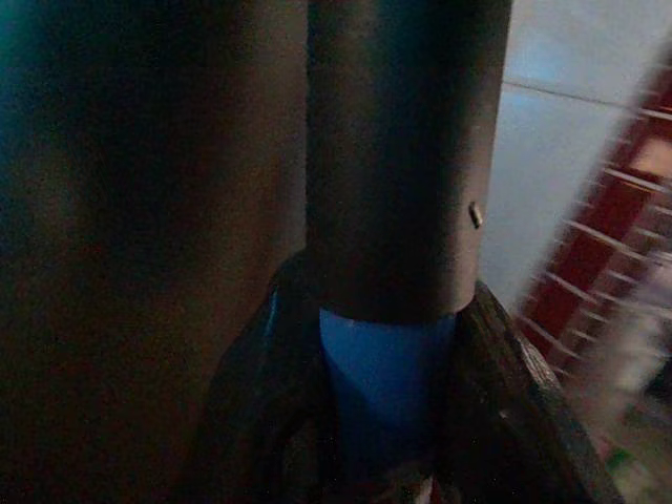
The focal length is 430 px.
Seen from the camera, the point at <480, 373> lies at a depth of 6.2 cm.
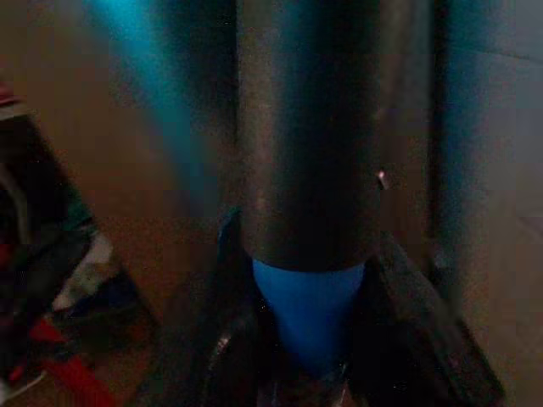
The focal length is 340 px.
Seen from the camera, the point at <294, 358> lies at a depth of 6.6 cm.
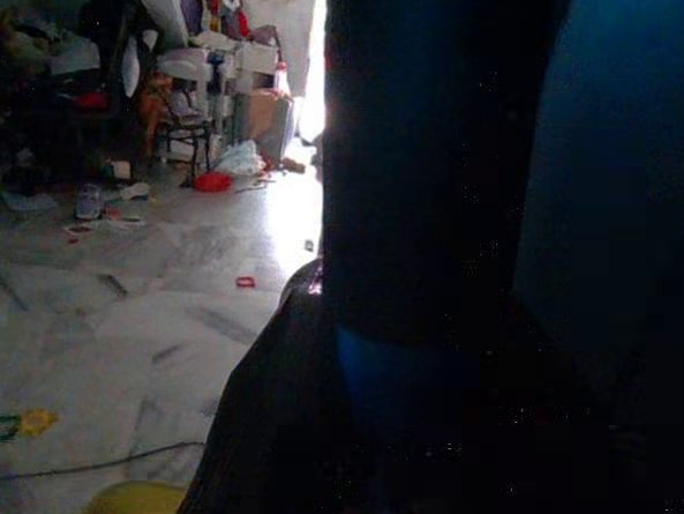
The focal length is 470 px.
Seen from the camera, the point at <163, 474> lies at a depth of 98.3 cm.
